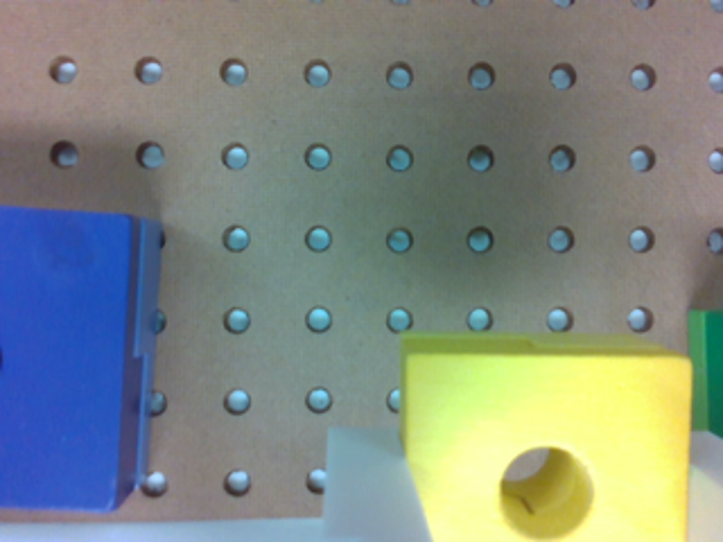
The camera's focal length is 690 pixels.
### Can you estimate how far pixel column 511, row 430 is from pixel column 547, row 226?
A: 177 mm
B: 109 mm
B

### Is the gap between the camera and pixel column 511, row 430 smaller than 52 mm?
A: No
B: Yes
A

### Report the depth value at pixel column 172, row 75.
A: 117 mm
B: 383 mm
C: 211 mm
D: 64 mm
C

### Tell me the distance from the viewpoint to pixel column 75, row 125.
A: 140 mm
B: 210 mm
B

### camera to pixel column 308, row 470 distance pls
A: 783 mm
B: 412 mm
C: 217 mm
C

